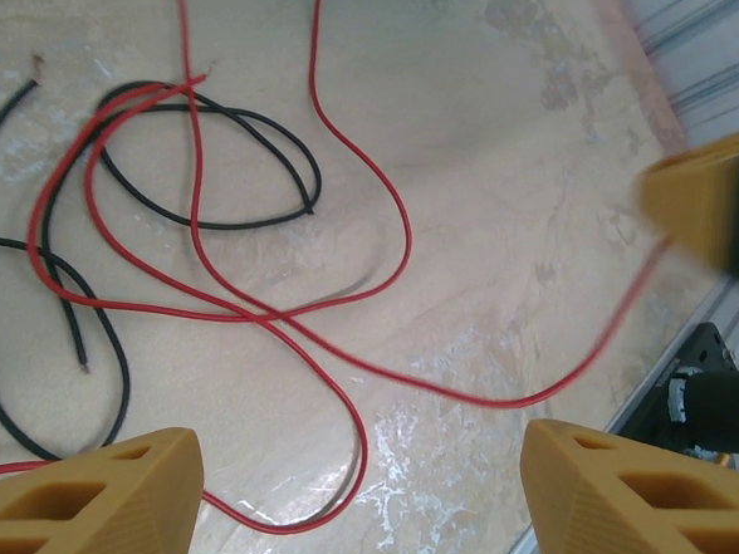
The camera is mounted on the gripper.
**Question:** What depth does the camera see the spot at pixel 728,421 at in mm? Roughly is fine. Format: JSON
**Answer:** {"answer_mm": 370}

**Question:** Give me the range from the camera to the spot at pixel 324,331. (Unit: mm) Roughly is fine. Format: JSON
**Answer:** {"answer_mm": 263}

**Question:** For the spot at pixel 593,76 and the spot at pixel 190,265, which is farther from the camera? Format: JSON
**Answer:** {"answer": "spot at pixel 593,76"}

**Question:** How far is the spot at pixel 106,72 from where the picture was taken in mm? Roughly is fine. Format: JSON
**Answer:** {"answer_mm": 228}

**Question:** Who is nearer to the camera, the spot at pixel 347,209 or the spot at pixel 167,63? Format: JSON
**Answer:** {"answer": "spot at pixel 167,63"}

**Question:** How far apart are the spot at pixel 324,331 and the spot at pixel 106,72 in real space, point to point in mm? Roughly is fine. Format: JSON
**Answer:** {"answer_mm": 168}

